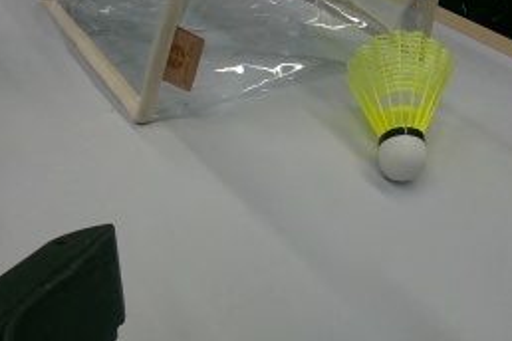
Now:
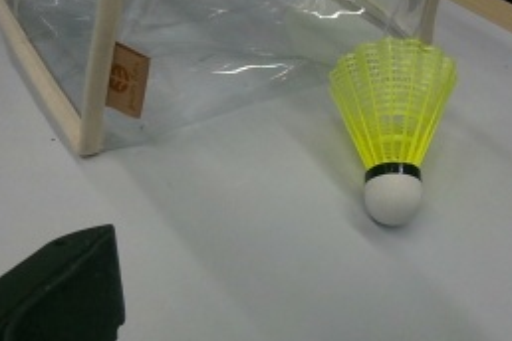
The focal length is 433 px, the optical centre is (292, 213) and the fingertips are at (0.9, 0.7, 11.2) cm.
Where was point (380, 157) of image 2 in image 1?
[390, 124]
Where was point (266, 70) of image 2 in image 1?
[289, 64]
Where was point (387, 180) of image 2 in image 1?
[397, 141]
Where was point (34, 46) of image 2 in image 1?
[92, 40]
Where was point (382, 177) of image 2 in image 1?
[393, 139]
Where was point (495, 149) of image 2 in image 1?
[485, 133]
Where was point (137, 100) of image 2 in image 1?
[190, 75]
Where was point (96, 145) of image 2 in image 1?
[151, 114]
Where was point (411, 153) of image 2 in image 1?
[418, 121]
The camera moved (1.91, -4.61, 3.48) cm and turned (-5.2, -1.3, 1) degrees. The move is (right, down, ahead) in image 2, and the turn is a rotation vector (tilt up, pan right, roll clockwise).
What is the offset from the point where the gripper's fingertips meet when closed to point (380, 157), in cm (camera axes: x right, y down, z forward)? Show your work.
Match in image 1: (390, 124)
Lens distortion: small
Corrected for the turn = (390, 124) rotated by (5.2, 1.3, -1) degrees = (401, 80)
Parallax in y = 80 − 157 = -77 px
Pixels from centre = 80 − 213 = -133 px
Depth = (focal length × move down − pixels from centre × move ahead) / parallax = (433 × (-4.61) − (-133) × 3.48) / (-77) = (-1996.13 − (-462.84)) / (-77) = -1533.29 / (-77) = 19.9 cm
Right of the camera = (x − centre x) × depth / focal length = (380 − 292) × 19.9 / 433 = 4.0 cm
Down from the camera = (y − centre y) × depth / focal length = (157 − 213) × 19.9 / 433 = -2.6 cm
Offset = (right, down, depth) − fingertips = (4.0, -2.6, 19.9) − (0.9, 0.7, 11.2) = (3.1, -3.3, 8.7) cm
Between the fingers? no
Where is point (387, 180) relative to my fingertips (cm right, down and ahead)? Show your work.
Match in image 1: (397, 141)
Lens distortion: small
Corrected for the turn = (397, 141) rotated by (5.2, 1.3, -1) degrees = (408, 97)
Parallax in y = 97 − 180 = -83 px
Pixels from centre = 97 − 213 = -116 px
Depth = (focal length × move down − pixels from centre × move ahead) / parallax = (433 × (-4.61) − (-116) × 3.48) / (-83) = (-1996.13 − (-403.68)) / (-83) = -1592.45 / (-83) = 19.2 cm
Right of the camera = (x − centre x) × depth / focal length = (387 − 292) × 19.2 / 433 = 4.2 cm
Down from the camera = (y − centre y) × depth / focal length = (180 − 213) × 19.2 / 433 = -1.5 cm
Offset = (right, down, depth) − fingertips = (4.2, -1.5, 19.2) − (0.9, 0.7, 11.2) = (3.3, -2.2, 8.0) cm
Between the fingers? no
